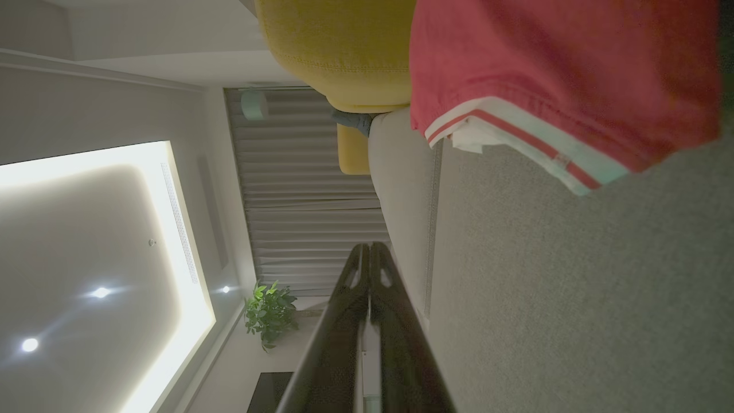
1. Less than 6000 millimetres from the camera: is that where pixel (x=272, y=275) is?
Yes
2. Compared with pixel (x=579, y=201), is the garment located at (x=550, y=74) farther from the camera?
No
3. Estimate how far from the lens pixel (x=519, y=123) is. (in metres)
0.117 metres
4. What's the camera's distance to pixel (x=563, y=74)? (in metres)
0.100 metres
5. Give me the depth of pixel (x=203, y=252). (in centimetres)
341.8 centimetres
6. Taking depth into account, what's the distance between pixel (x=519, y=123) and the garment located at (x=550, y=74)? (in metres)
0.020 metres
